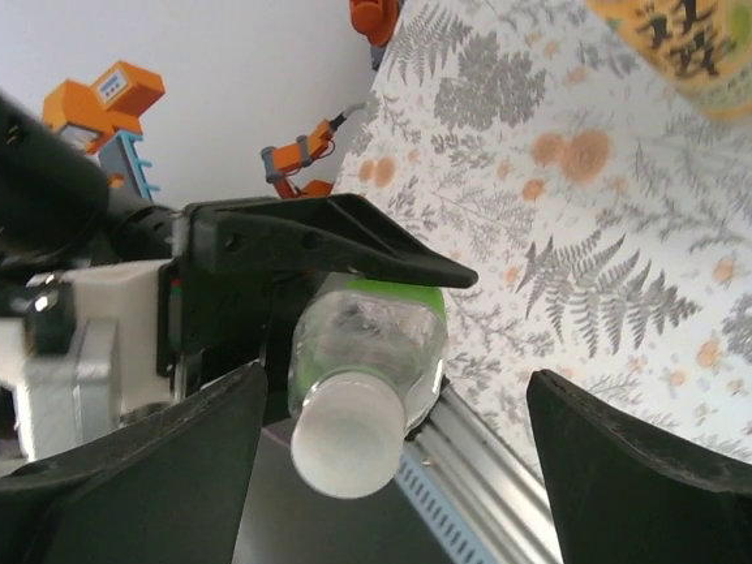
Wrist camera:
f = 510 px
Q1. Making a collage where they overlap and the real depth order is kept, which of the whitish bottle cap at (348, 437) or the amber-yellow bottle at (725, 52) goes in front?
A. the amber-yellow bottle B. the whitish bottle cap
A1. B

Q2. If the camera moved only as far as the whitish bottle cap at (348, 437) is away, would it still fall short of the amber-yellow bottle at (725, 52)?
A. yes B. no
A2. A

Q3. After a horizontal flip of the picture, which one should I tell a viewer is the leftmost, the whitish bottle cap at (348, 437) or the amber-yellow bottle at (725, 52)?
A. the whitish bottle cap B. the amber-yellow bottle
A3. B

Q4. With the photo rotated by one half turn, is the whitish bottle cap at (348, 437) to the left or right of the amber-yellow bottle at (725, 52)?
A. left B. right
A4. B

